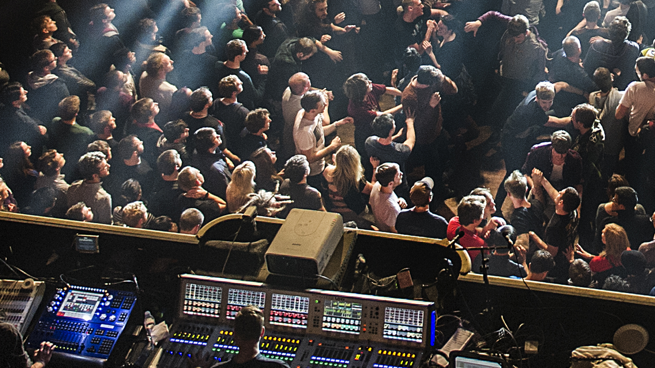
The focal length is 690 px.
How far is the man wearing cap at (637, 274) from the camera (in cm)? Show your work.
Endpoints: (631, 249), (641, 294)
True size ≈ 36.0 cm
Size in the image = √((641 − 631)² + (294 − 249)²) = 46 px
Distance from the camera = focal length × true size / size in the image = 690 × 36.0 / 46 = 540.0 cm
